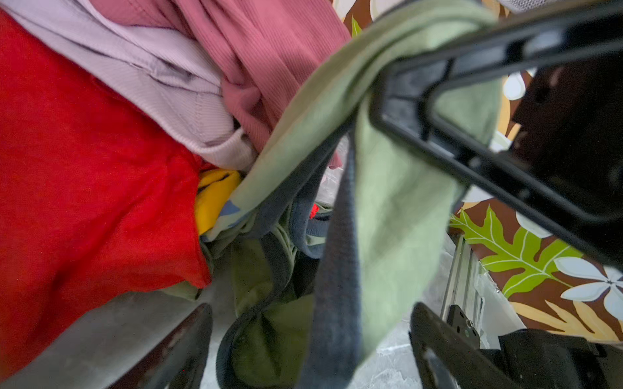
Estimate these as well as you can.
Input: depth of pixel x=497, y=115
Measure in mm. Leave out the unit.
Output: 60
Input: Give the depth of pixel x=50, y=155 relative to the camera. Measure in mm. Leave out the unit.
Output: 106
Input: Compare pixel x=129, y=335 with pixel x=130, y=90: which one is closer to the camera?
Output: pixel x=130, y=90
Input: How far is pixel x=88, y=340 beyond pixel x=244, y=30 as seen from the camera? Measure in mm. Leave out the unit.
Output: 22
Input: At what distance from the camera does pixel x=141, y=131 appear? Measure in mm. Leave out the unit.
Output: 135
